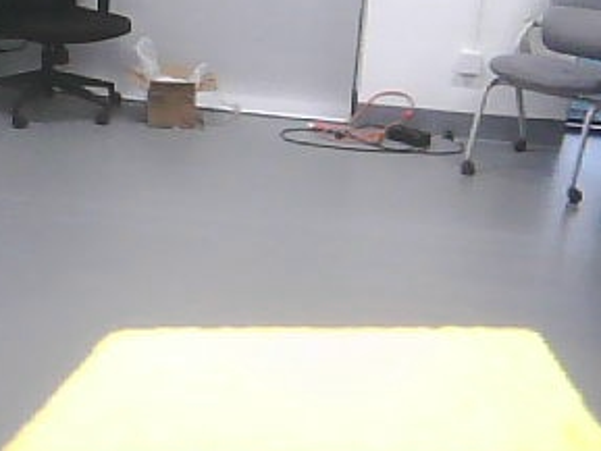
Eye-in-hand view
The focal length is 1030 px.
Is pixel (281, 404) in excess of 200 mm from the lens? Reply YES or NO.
NO
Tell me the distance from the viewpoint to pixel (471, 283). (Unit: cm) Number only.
281.0
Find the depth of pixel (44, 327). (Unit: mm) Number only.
2410
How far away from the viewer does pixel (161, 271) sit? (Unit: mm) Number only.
2764
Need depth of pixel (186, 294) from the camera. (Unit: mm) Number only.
2632
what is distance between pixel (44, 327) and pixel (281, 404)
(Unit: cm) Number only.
241.1
